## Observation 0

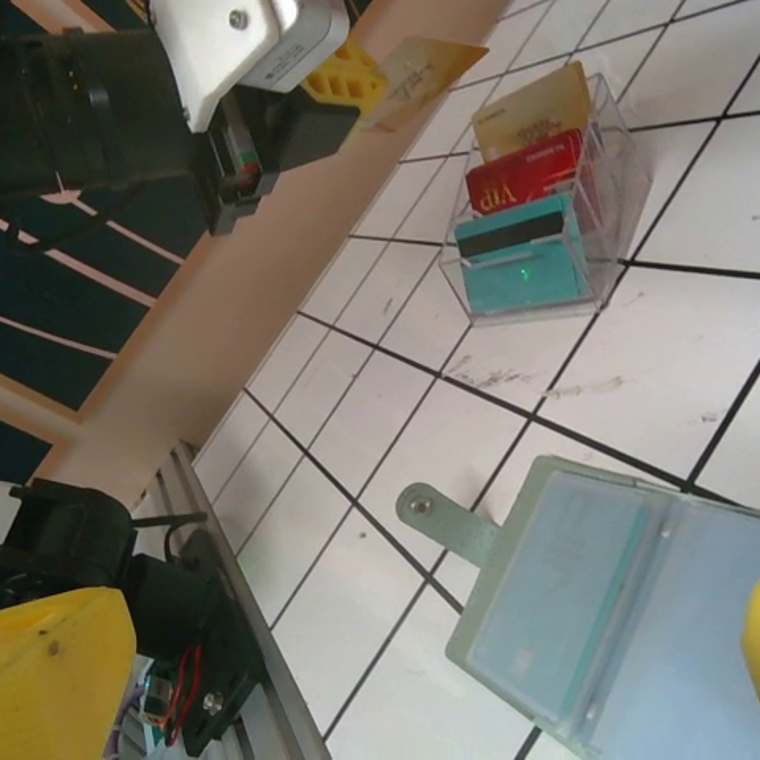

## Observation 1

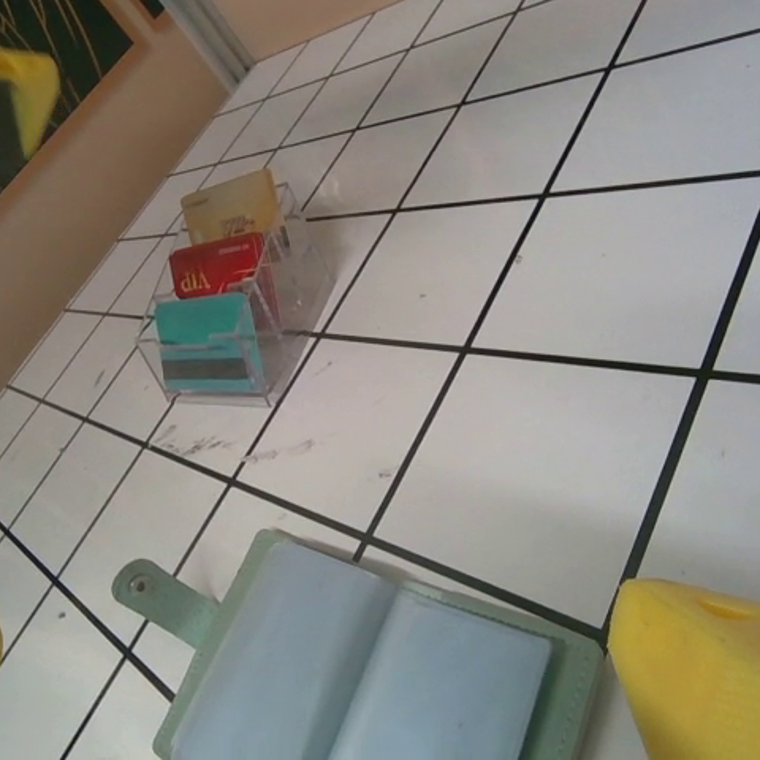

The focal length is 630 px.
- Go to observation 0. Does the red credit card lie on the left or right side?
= right
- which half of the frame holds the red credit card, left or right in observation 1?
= left
